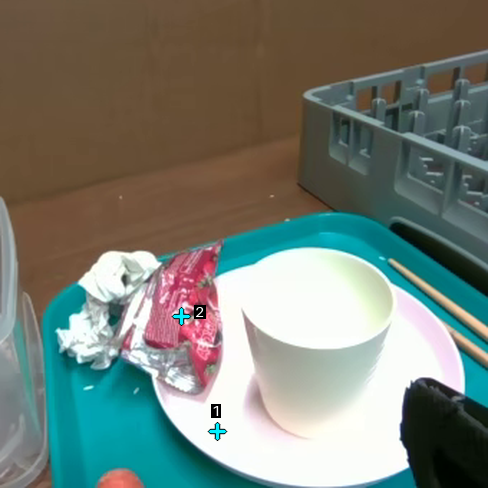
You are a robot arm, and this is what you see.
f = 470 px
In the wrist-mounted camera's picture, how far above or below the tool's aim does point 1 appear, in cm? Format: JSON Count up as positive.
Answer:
{"up_cm": -14.8}
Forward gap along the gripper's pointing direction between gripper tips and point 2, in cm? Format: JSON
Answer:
{"answer_cm": 17.8}
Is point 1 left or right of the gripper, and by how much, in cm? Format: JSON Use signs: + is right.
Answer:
{"right_cm": 2.1}
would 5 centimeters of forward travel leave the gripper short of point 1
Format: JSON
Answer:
{"answer": true}
